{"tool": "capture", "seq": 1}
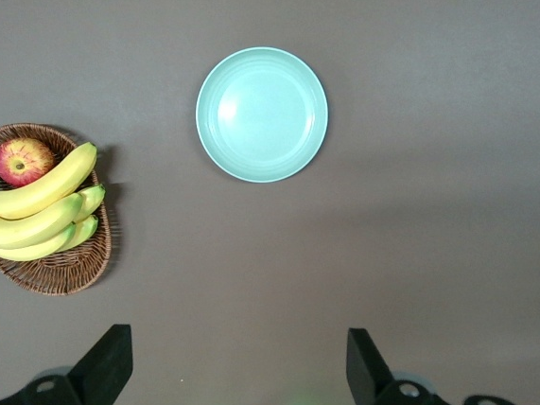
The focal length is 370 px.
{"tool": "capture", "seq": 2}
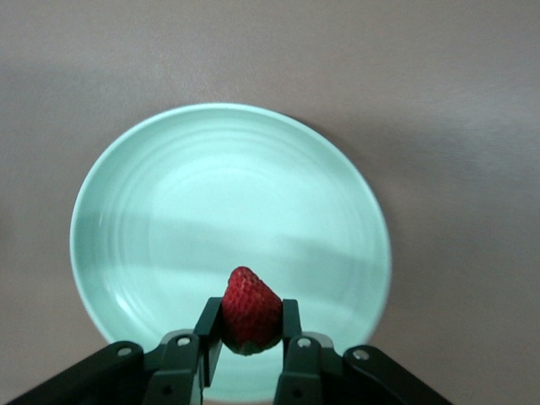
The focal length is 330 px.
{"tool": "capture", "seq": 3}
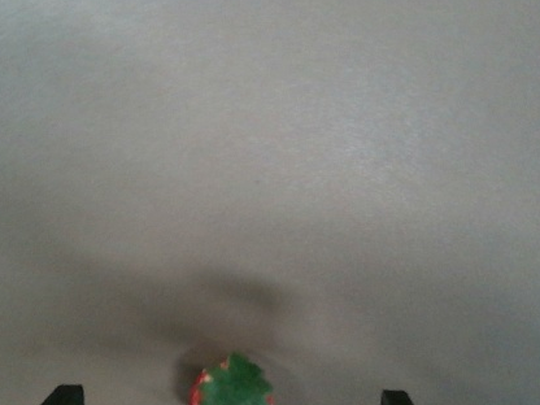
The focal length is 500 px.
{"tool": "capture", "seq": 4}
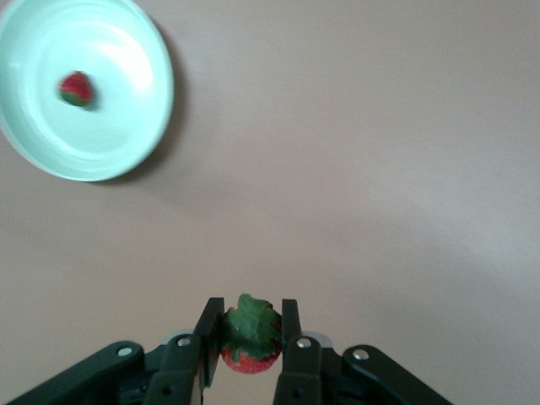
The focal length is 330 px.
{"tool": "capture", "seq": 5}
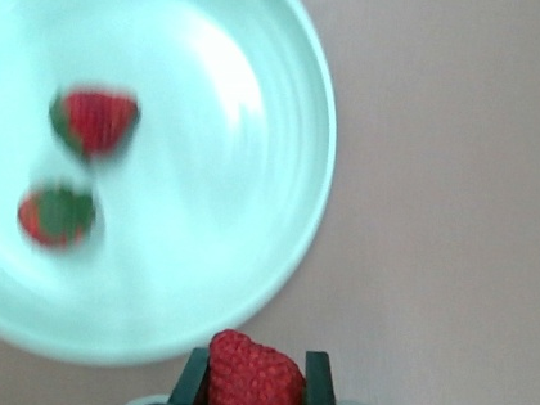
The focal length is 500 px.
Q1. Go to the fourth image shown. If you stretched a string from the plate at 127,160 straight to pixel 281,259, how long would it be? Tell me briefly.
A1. 20.0 cm

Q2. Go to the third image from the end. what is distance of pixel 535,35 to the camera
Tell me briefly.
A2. Roughly 19.2 cm from the viewpoint.

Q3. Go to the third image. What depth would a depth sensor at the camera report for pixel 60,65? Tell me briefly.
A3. I'd say 17.4 cm.

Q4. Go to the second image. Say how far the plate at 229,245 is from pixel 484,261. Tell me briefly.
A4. 16.9 cm

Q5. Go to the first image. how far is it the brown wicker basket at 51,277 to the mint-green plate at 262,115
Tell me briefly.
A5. 44.0 cm

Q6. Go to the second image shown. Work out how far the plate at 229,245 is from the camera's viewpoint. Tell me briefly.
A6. About 21.9 cm.

